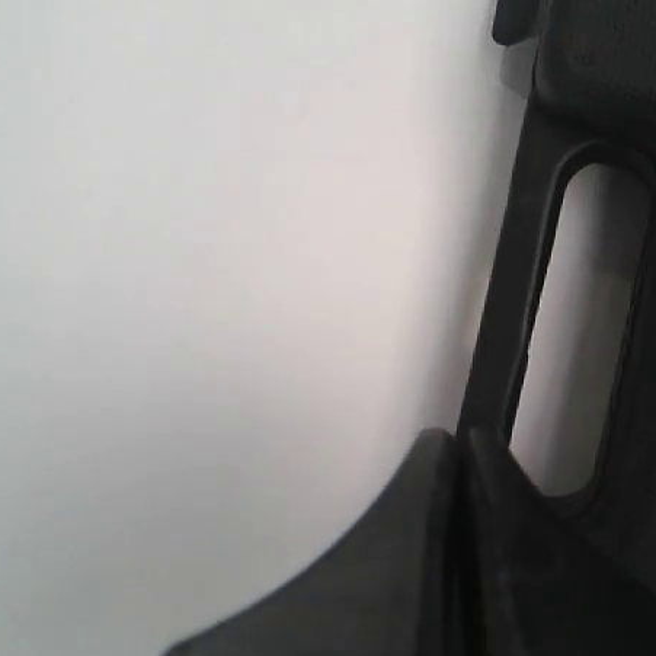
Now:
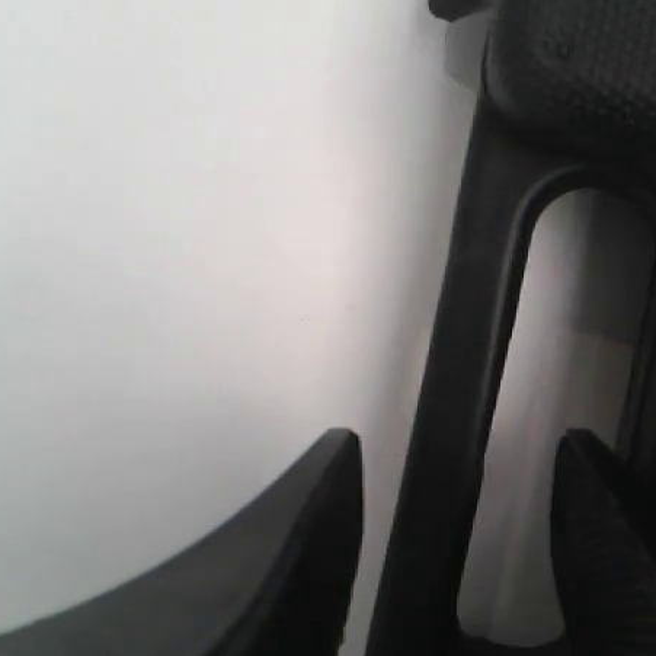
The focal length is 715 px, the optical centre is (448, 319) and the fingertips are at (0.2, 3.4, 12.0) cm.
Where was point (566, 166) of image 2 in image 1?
[589, 140]
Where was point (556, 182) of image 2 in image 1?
[583, 151]
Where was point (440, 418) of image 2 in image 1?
[500, 308]
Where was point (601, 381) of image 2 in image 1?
[613, 307]
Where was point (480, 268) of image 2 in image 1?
[529, 207]
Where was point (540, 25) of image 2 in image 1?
[572, 45]
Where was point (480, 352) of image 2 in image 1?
[528, 266]
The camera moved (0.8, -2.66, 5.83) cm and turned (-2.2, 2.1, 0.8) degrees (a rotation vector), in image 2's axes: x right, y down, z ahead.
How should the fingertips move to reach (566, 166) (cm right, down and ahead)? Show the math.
Same point in image 1: (589, 140)
Lens distortion: small
With the camera's turn undone = (589, 140) rotated by (2.2, -2.1, -0.8) degrees = (561, 110)
Disparity in y = 110 - 166 = -56 px
Pixels from centre = 110 - 319 = -209 px
Depth = (focal length * move down - pixels from centre * move ahead) / disparity = (715 * (-2.66) - (-209) * 5.83) / (-56) = (-1901.9 - (-1218.47)) / (-56) = -683.43 / (-56) = 12.2 cm
Right of the camera = (x - centre x) * depth / focal length = (566 - 448) * 12.2 / 715 = 2.0 cm
Down from the camera = (y - centre y) * depth / focal length = (166 - 319) * 12.2 / 715 = -2.6 cm
Offset = (right, down, depth) - fingertips = (2.0, -2.6, 12.2) - (0.2, 3.4, 12.0) = (1.8, -6.0, 0.2) cm
Between the fingers? no
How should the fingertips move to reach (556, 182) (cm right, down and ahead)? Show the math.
Same point in image 1: (583, 151)
Lens distortion: small
With the camera's turn undone = (583, 151) rotated by (2.2, -2.1, -0.8) degrees = (555, 121)
Disparity in y = 121 - 182 = -61 px
Pixels from centre = 121 - 319 = -198 px
Depth = (focal length * move down - pixels from centre * move ahead) / disparity = (715 * (-2.66) - (-198) * 5.83) / (-61) = (-1901.9 - (-1154.34)) / (-61) = -747.56 / (-61) = 12.3 cm
Right of the camera = (x - centre x) * depth / focal length = (556 - 448) * 12.3 / 715 = 1.9 cm
Down from the camera = (y - centre y) * depth / focal length = (182 - 319) * 12.3 / 715 = -2.4 cm
Offset = (right, down, depth) - fingertips = (1.9, -2.4, 12.3) - (0.2, 3.4, 12.0) = (1.7, -5.8, 0.3) cm
Between the fingers? no
